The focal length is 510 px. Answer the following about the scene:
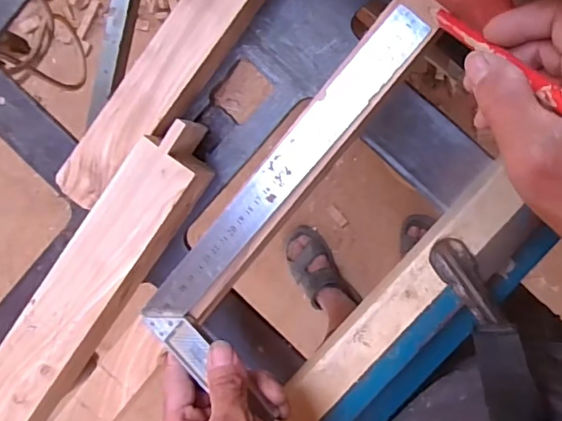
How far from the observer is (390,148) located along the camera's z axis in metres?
0.458

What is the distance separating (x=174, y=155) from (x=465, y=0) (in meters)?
0.267

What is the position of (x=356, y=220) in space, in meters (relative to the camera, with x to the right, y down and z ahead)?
(0.193, 0.023, 1.279)

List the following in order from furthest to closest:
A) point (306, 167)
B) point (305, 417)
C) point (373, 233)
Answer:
point (373, 233)
point (305, 417)
point (306, 167)

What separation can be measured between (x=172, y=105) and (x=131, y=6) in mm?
387

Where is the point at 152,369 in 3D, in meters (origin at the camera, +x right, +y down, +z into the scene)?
(-0.100, 0.124, 0.424)

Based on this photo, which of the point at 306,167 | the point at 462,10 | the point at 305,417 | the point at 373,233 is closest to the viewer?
the point at 462,10

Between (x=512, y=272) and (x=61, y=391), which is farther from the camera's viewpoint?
(x=61, y=391)

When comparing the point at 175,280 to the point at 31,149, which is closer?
the point at 175,280

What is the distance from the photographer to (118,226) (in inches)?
17.96

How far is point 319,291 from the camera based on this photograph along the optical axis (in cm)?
122.6

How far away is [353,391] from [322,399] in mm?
27

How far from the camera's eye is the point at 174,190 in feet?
1.445

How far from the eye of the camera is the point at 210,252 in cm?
39.0

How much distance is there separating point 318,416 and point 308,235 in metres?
0.828

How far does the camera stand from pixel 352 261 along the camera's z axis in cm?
129.7

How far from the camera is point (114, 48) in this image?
0.749m

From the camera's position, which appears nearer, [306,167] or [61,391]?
[306,167]

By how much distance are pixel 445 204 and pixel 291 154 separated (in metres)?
0.169

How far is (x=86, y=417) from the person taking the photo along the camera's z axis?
446 millimetres

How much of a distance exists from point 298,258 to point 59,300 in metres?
0.828

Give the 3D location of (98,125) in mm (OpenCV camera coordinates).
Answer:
(-164, -78, 469)

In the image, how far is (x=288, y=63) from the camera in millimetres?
466
